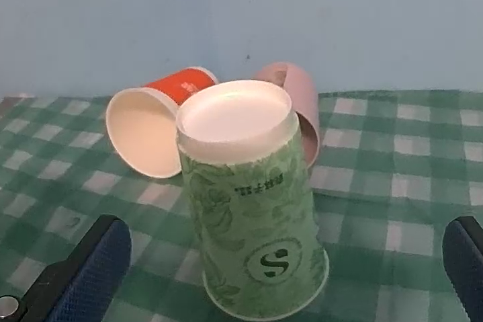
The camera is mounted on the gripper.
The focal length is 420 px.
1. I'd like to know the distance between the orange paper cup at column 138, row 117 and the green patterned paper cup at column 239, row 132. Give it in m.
0.217 m
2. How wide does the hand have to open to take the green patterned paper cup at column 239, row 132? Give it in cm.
6.4 cm
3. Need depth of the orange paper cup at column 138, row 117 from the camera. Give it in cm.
36.9 cm
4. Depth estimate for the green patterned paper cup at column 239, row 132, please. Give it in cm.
18.7 cm
